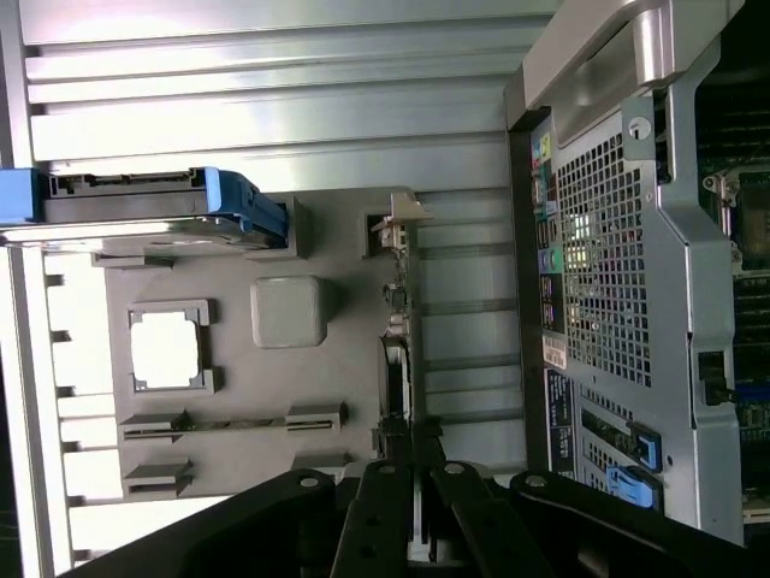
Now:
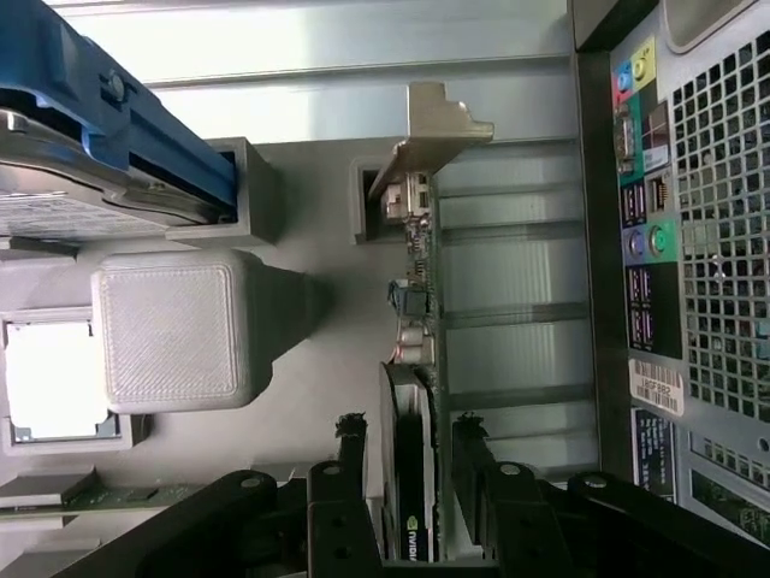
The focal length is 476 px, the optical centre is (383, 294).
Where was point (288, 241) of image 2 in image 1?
[315, 257]
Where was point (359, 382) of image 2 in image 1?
[363, 351]
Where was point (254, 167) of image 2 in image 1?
[297, 211]
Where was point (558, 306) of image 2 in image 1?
[498, 301]
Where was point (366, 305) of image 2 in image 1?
[368, 300]
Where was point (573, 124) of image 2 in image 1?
[507, 178]
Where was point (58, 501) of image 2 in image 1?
[168, 427]
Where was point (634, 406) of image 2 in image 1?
[546, 367]
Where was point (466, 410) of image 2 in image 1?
[436, 371]
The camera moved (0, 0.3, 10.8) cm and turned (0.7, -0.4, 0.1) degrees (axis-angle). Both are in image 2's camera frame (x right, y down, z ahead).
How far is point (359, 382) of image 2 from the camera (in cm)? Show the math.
In image 1: (363, 351)
Lens distortion: small
With the camera's turn undone = (363, 351) rotated by (-0.7, 0.4, -0.1) degrees = (366, 357)
Shift in y = 357 − 382 = -25 px
Pixels from centre = 357 − 294 = 63 px
Depth = (focal length × move down − pixels from centre × move ahead) ÷ shift = (476 × 0.3 − 63 × 10.8) ÷ (-25) = (142.8 − 680.4) ÷ (-25) = -537.6 ÷ (-25) = 21.5 cm
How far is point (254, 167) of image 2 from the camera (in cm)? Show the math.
In image 1: (297, 211)
Lens distortion: small
With the camera's turn undone = (297, 211) rotated by (-0.7, 0.4, -0.1) degrees = (300, 217)
Shift in y = 217 − 167 = 50 px
Pixels from centre = 217 − 294 = -77 px
Depth = (focal length × move down − pixels from centre × move ahead) ÷ shift = (476 × 0.3 − (-77) × 10.8) ÷ 50 = (142.8 − (-831.6)) ÷ 50 = 974.4 ÷ 50 = 19.5 cm
